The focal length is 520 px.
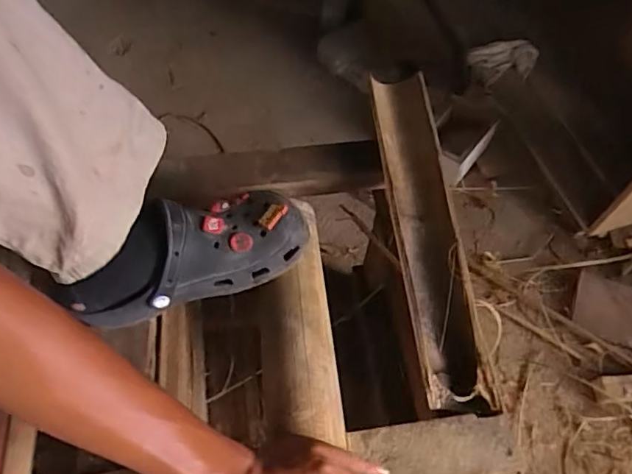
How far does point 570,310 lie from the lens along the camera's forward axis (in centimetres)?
104.7

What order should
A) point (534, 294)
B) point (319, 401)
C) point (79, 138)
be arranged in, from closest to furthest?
point (79, 138)
point (319, 401)
point (534, 294)

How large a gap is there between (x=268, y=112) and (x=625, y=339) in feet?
3.062

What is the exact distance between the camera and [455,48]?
132.8 centimetres

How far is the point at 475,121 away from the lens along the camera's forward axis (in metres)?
1.155

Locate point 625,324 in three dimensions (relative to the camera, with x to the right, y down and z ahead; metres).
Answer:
(0.620, 0.174, 1.027)

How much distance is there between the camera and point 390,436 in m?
0.498

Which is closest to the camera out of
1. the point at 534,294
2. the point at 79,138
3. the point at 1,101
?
the point at 1,101

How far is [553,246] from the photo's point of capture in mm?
1136

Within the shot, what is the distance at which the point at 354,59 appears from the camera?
1.334 meters

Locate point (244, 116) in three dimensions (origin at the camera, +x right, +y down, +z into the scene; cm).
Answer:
(-18.1, -30.5, 132.6)

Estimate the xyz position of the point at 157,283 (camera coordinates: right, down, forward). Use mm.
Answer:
(-152, 45, 504)

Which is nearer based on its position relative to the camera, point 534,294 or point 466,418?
point 466,418

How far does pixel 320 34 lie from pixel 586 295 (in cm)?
89.7

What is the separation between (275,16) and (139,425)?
4.524 ft

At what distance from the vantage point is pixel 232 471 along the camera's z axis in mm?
416

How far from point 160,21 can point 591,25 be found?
1.303 metres

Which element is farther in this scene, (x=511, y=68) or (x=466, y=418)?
(x=511, y=68)

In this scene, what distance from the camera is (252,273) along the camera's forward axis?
0.534 meters

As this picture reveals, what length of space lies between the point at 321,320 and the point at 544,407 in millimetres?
653

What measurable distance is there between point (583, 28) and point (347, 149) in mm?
1292

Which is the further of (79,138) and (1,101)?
(79,138)

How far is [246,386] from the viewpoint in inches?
39.50
